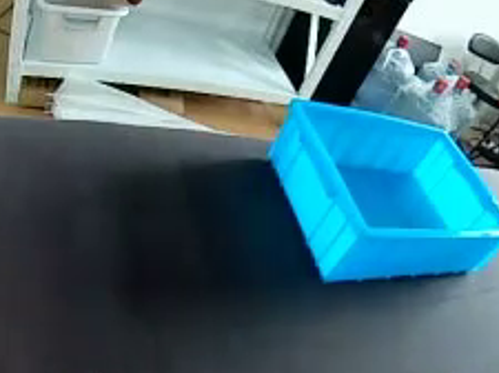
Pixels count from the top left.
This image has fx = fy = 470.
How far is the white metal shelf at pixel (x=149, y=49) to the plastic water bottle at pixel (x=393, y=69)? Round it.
approximately 1.00 m
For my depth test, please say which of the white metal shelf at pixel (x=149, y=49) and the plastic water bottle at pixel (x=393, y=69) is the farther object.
the plastic water bottle
